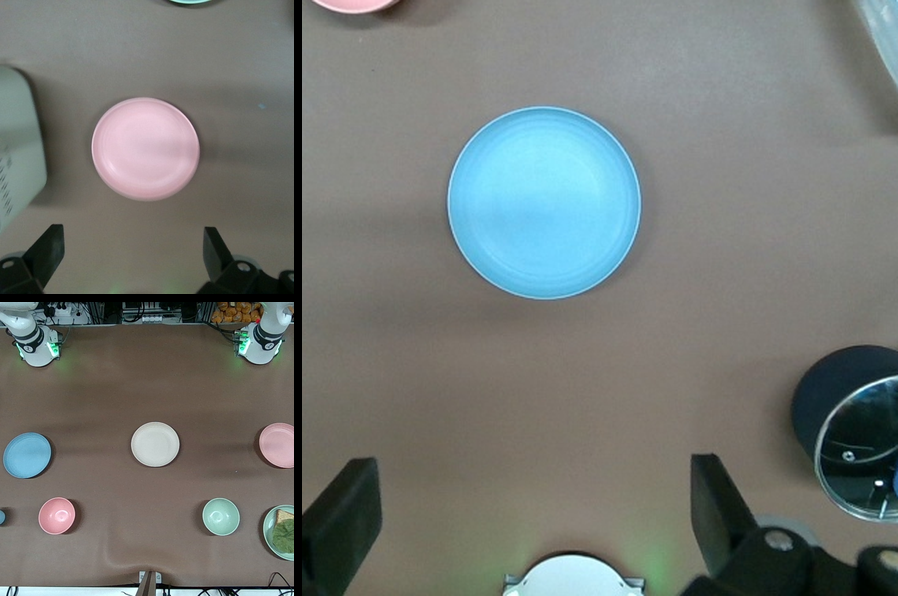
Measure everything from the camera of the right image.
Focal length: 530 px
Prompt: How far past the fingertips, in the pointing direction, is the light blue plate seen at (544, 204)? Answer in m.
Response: 0.416m ahead.

